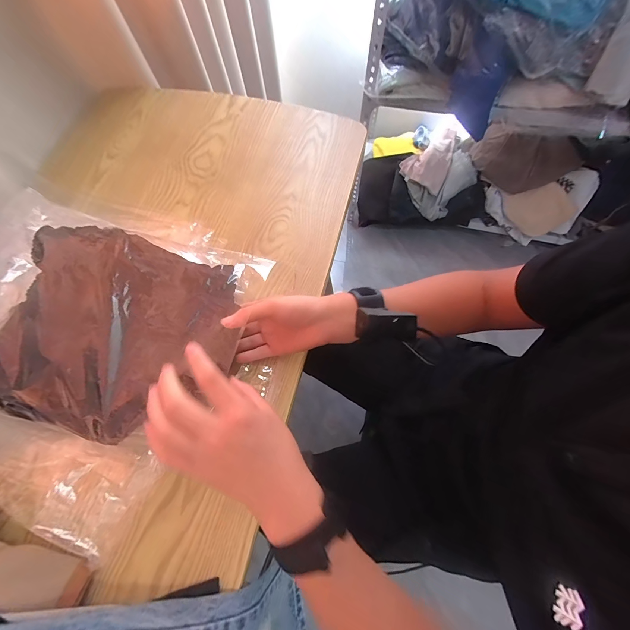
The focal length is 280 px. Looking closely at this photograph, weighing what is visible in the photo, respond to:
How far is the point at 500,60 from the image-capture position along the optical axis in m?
0.65

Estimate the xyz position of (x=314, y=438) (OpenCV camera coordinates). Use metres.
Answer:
(-0.002, 0.445, 1.028)

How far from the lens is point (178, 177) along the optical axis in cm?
53.0

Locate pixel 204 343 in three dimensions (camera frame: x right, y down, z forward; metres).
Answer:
(-0.125, 0.032, 0.322)

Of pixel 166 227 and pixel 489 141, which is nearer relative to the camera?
pixel 166 227

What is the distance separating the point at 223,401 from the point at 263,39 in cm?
124.8

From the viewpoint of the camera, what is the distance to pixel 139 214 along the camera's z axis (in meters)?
0.49

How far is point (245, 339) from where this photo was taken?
15.67 inches

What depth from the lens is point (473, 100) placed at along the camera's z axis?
2.456 ft

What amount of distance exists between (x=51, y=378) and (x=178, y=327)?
13.0 centimetres

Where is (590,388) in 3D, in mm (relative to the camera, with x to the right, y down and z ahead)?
(209, 56, 216)

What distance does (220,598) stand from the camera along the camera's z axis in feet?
0.98

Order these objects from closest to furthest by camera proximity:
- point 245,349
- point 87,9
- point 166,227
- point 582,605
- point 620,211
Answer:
point 582,605, point 245,349, point 166,227, point 87,9, point 620,211

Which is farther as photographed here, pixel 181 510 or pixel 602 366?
pixel 181 510

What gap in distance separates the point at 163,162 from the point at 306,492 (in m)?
0.60

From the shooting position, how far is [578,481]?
0.668 feet

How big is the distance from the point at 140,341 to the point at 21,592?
0.27m

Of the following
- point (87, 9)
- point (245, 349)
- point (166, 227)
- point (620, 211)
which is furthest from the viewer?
point (620, 211)

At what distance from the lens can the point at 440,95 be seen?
0.75m

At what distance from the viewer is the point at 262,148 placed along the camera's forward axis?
545 mm

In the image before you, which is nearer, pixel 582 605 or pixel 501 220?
pixel 582 605

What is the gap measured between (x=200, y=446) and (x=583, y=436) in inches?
11.46

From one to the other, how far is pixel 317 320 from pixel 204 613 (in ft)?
1.06
